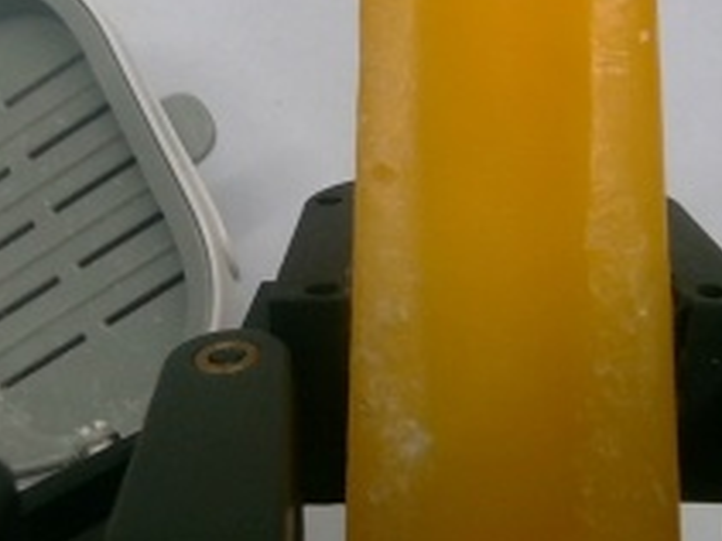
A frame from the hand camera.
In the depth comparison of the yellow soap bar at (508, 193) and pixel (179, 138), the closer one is the yellow soap bar at (508, 193).
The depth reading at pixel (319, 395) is 8.5 centimetres.
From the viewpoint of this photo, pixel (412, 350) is 7.2 centimetres away.
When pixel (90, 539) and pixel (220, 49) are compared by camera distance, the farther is pixel (220, 49).
